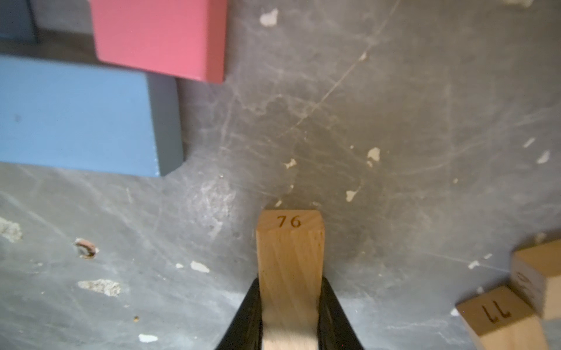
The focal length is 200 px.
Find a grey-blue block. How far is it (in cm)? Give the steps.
Location: (84, 117)
Edges: (85, 169), (95, 65)
Size in pixels = sqrt((95 - 85)**2 + (169 - 65)**2) = 104 px
Actual size ~ 2.8 cm
Distance = focal length * actual size / size in pixels = 200 * 2.8 / 104 = 5.4 cm
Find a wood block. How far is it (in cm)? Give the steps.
Location: (287, 323)
Edges: (259, 280), (321, 280)
Size in pixels = 321 - 259 = 62 px
Actual size ~ 2.3 cm
Distance = focal length * actual size / size in pixels = 200 * 2.3 / 62 = 7.4 cm
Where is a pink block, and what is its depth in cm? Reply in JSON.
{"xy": [166, 37], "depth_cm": 4.8}
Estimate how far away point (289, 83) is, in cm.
6.5
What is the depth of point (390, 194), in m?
0.078
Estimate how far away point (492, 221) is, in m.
0.083
